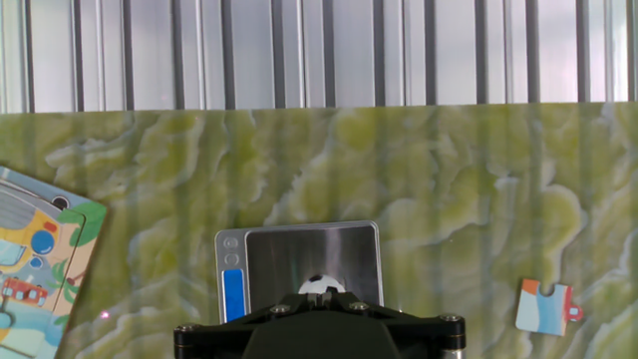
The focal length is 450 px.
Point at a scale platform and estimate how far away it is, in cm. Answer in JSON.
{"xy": [286, 259], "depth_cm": 35.6}
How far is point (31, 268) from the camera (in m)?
0.364
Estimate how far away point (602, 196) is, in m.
0.365
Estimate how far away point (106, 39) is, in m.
0.366
